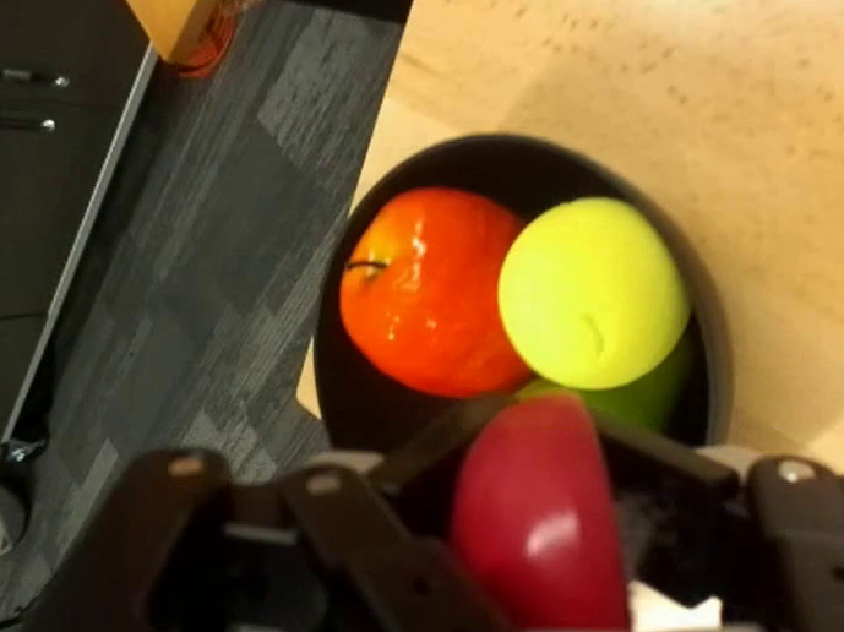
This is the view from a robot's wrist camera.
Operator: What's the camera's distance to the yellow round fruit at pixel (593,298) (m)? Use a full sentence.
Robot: From the viewpoint of this photo, the yellow round fruit at pixel (593,298) is 0.263 m away.
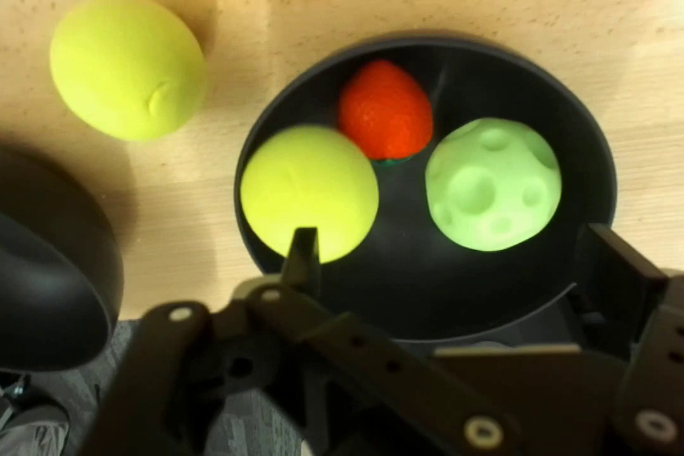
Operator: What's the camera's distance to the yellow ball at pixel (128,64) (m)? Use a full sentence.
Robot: From the viewpoint of this photo, the yellow ball at pixel (128,64) is 0.183 m away.
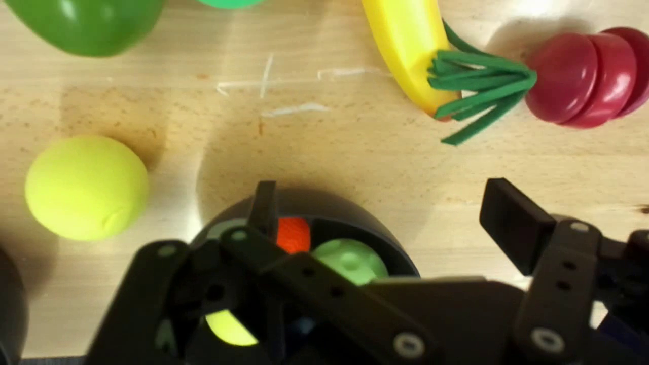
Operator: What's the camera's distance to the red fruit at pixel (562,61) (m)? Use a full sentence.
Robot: From the viewpoint of this photo, the red fruit at pixel (562,61) is 0.194 m away.
